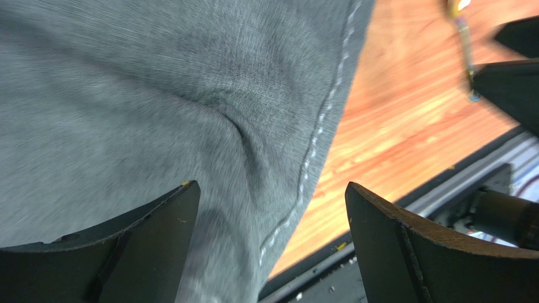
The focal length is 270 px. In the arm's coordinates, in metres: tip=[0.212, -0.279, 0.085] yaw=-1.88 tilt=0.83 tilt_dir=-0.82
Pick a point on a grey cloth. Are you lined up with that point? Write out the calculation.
Grey cloth: at (165, 93)
Where the gripper would land if lowered vertically: (228, 163)
Gap right in the picture ≈ -0.044 m
Gap up in the picture ≈ 0.052 m
Picture right, in the arm's axes = (cos(yaw), sin(yaw)) = (cos(-1.88), sin(-1.88)) = (-0.304, -0.953)
Picture up, in the arm's axes = (-sin(yaw), cos(yaw)) = (0.953, -0.304)
Move = gap right · picture right + gap up · picture up = -0.044 · (-0.304, -0.953) + 0.052 · (0.953, -0.304) = (0.063, 0.026) m
Goal = tip + move = (0.212, -0.279) + (0.063, 0.026) = (0.275, -0.253) m
Length of the move = √(0.063² + 0.026²) = 0.068 m
Lined up (within 0.02 m)? 0.068 ≥ 0.02, so no
